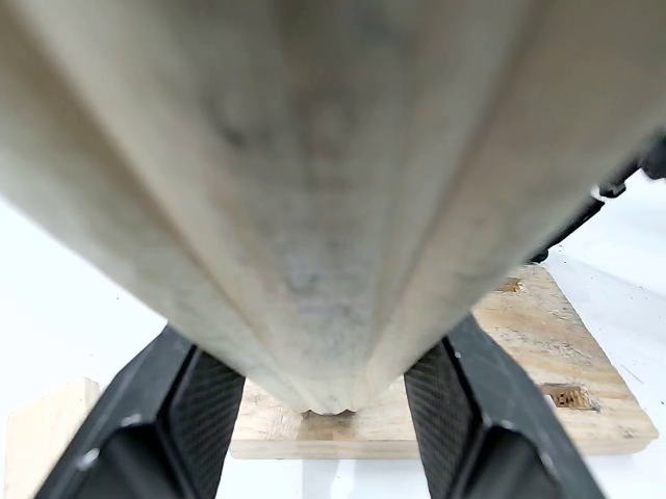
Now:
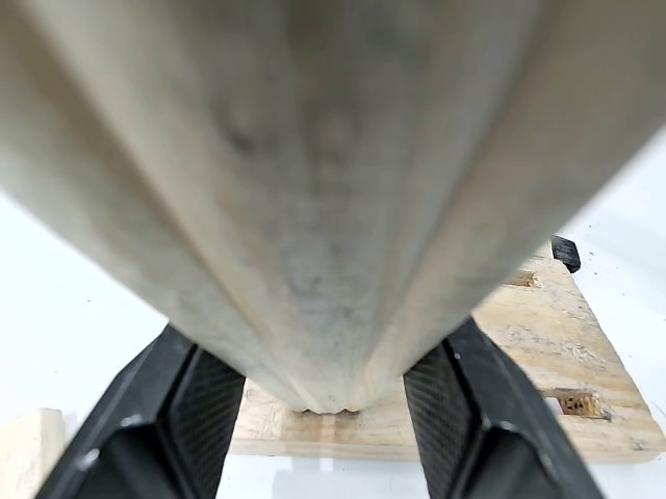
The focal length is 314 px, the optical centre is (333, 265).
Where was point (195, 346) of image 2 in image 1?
on the gripper
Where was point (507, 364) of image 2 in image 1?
on the gripper
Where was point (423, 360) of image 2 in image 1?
on the gripper
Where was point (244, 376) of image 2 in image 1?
on the gripper
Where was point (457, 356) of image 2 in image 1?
on the gripper
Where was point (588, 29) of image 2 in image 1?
out of view
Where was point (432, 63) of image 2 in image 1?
out of view
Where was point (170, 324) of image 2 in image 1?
on the gripper
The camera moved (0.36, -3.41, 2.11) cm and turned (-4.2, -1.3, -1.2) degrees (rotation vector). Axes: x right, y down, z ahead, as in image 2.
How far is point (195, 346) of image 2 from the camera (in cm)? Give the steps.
In image 1: it moves with the camera, so can't triangulate
Depth ≈ 6.3 cm
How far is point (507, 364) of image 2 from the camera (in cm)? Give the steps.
In image 1: it moves with the camera, so can't triangulate
Depth ≈ 6.0 cm
